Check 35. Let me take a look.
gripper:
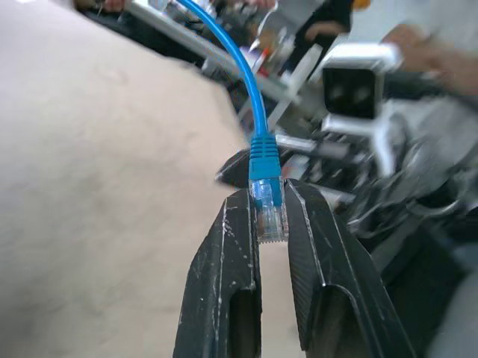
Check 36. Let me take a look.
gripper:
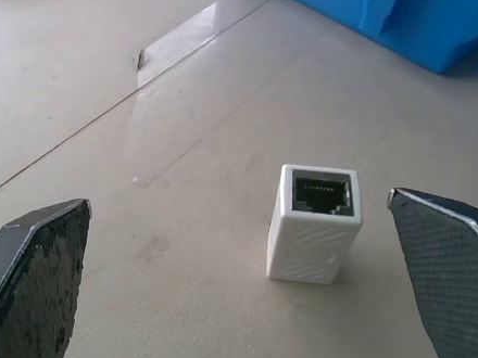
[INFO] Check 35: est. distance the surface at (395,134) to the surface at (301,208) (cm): 18.0
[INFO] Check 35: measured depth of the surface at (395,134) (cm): 22.1
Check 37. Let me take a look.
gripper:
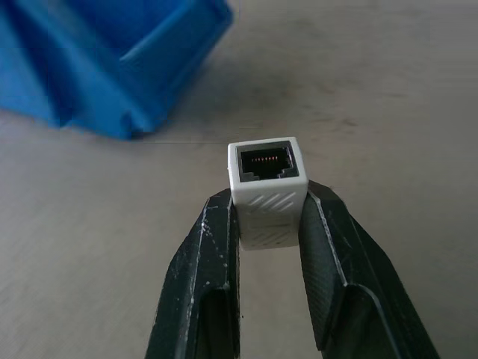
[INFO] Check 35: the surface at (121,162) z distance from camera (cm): 25.5
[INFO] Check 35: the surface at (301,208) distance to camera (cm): 7.8
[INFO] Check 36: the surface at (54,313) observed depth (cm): 7.4
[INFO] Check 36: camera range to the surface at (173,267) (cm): 14.2
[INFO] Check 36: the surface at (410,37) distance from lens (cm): 20.8
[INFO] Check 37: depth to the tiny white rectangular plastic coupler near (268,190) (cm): 7.9
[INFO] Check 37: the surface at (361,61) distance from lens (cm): 20.1
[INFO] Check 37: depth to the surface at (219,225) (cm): 7.0
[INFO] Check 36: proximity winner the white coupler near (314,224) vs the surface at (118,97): white coupler near (314,224)
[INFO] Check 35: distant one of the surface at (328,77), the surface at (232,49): surface at (328,77)
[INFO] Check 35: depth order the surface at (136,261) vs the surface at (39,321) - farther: surface at (136,261)
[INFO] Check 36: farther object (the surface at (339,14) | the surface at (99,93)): surface at (339,14)
